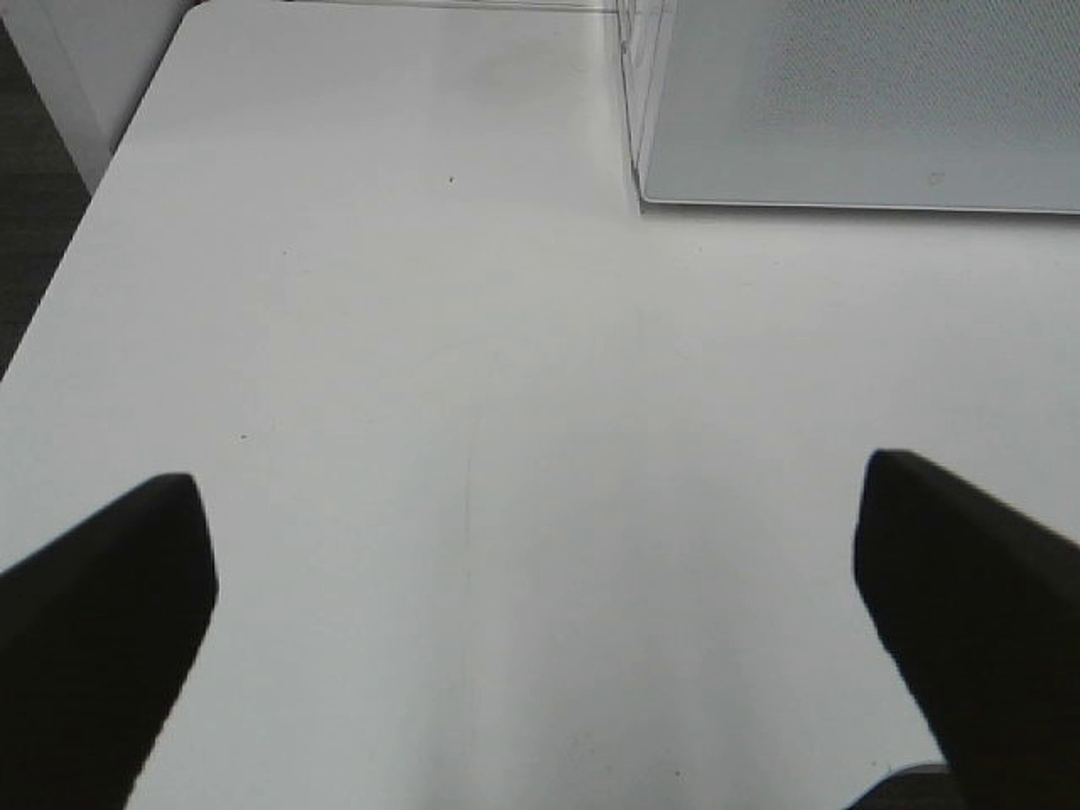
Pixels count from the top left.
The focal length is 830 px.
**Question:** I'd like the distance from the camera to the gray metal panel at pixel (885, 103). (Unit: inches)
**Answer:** 19

